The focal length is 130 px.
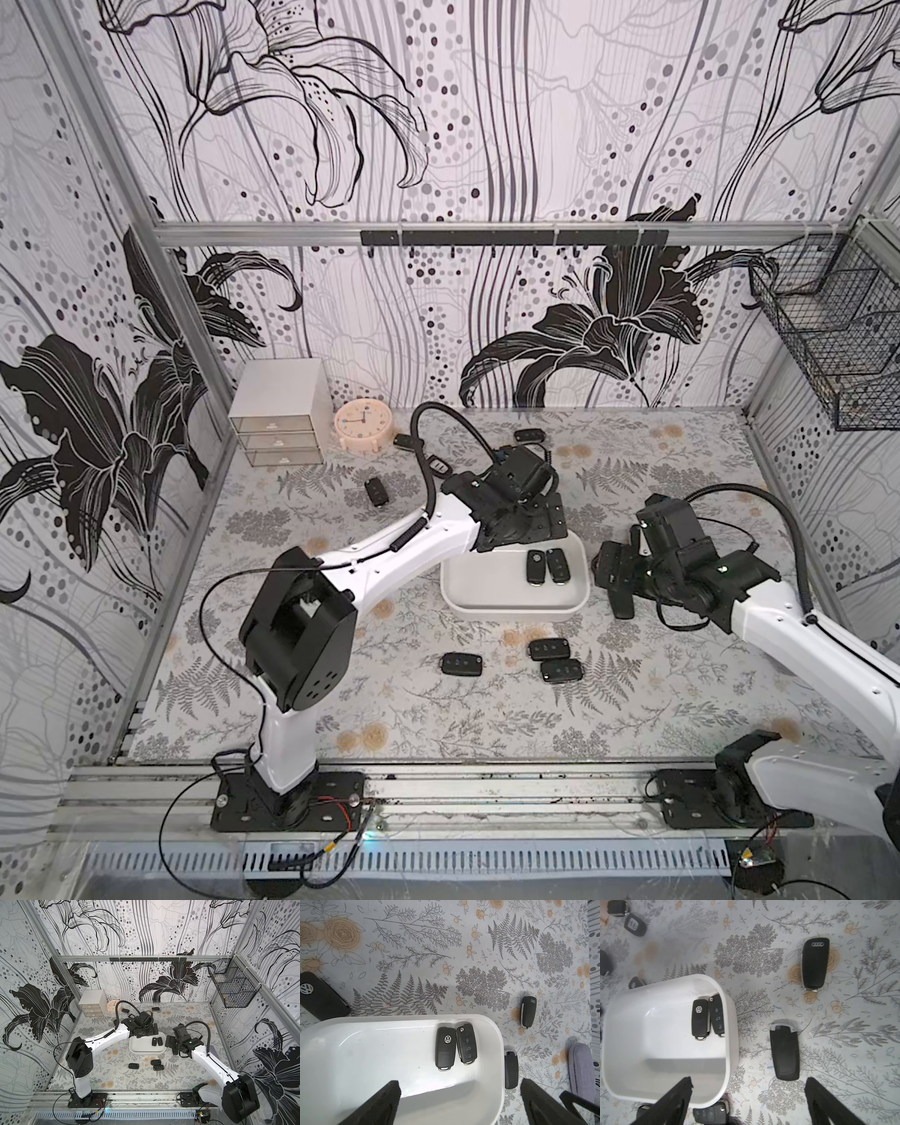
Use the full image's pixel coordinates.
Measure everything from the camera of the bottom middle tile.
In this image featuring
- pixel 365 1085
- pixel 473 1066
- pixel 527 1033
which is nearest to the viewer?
pixel 365 1085

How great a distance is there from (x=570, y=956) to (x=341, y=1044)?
0.568 meters

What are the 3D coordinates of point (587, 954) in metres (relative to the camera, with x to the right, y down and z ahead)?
(0.443, -0.173, 0.378)

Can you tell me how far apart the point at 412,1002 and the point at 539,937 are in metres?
0.349

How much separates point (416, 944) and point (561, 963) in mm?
388

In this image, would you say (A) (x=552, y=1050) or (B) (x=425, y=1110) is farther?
(A) (x=552, y=1050)

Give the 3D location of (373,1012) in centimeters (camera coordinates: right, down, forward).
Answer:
(-11.5, 0.0, 19.9)

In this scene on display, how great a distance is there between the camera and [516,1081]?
10.22 inches

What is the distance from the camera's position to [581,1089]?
31.5 cm

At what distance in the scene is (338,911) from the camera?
18.9cm

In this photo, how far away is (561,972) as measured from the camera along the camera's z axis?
0.337 meters

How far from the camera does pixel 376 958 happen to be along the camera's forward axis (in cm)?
20.2

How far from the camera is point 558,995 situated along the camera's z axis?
0.331m

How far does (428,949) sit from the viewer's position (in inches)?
8.89

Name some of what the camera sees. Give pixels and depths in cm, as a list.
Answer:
- VW-badged key (446,1048): 21.0 cm
- button-side key (466,1045): 22.1 cm

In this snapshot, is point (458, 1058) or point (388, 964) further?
point (458, 1058)

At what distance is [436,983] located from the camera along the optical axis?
9.00 inches

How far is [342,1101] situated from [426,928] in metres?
0.279
